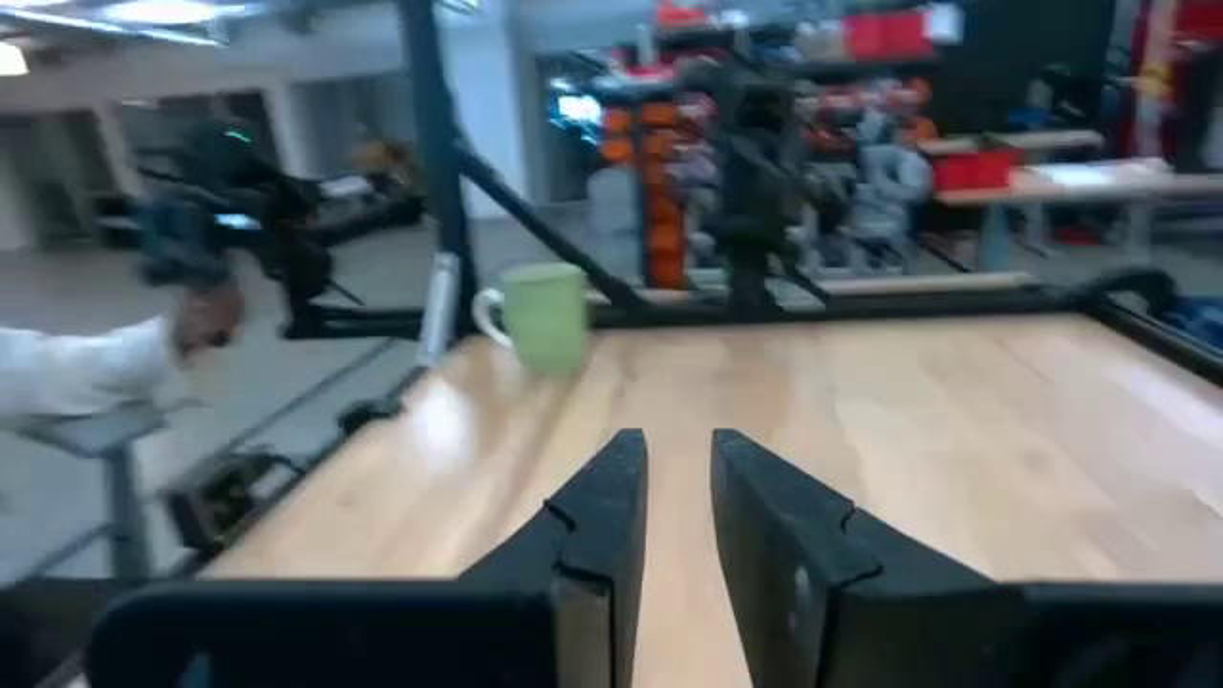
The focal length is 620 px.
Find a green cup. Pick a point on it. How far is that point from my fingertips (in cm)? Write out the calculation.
Where the fingertips would meet: at (674, 451), depth ≈ 10.9 cm
Green cup: at (541, 295), depth ≈ 59.9 cm
Ahead = object depth − fingertip depth = 59.9 − 10.9 = 49.0 cm
Right of the fingertips ≈ -8.1 cm
Down from the fingertips ≈ -6.8 cm
Straight-line distance = √(ahead² + right² + down²) = √(49.0² + (-8.1)² + (-6.8)²) = 50.1 cm
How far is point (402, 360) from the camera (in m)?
0.727
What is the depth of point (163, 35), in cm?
426.5
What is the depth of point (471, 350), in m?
0.739
